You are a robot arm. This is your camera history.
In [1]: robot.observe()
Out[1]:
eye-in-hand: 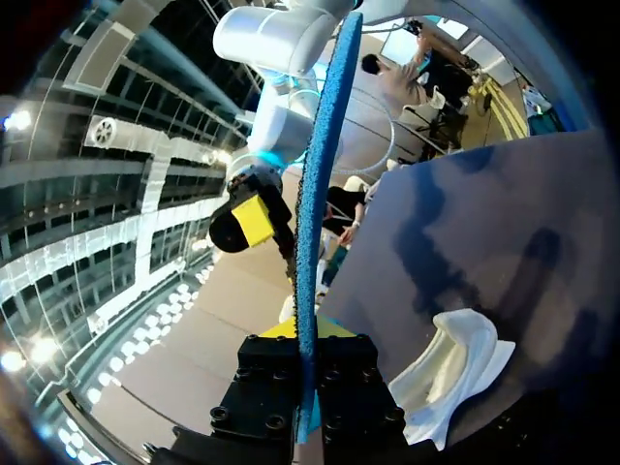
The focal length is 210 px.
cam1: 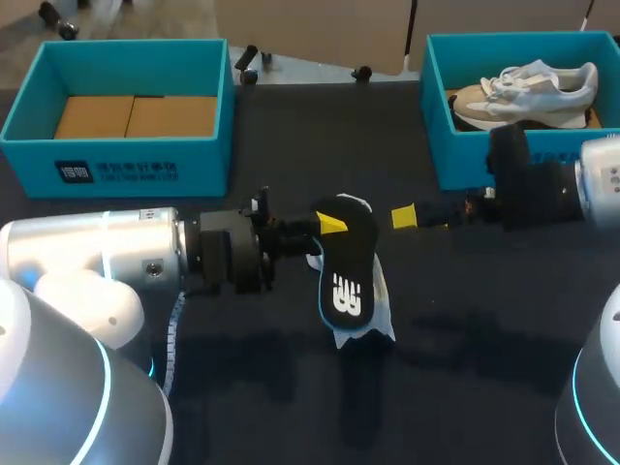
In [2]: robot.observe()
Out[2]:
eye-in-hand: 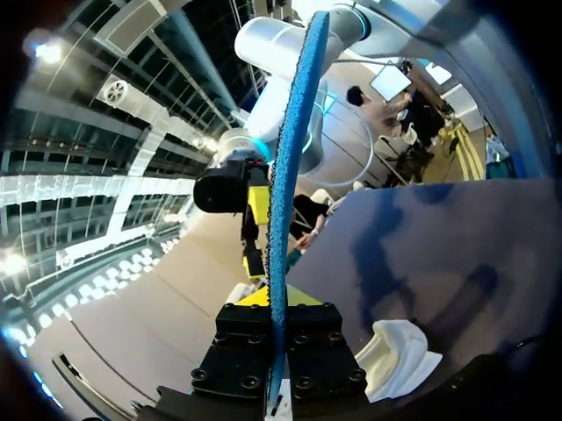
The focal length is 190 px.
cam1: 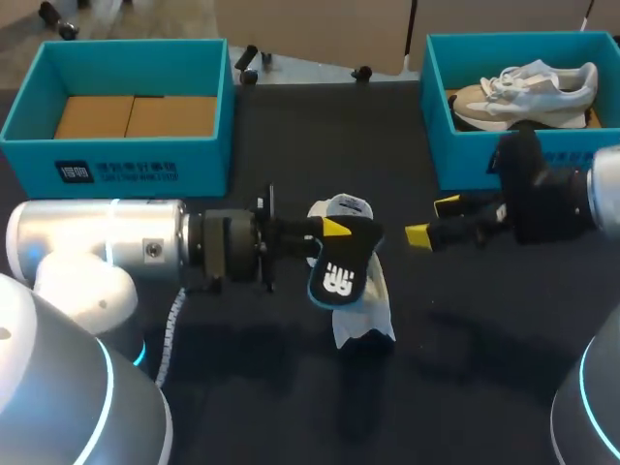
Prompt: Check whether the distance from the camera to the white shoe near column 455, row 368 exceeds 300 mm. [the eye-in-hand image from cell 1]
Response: no

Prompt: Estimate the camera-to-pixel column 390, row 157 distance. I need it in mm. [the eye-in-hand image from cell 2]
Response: 1750

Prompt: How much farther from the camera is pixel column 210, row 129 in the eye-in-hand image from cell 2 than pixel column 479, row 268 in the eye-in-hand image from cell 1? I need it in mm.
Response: 5668

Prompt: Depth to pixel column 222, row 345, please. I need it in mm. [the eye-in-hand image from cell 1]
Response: 1864

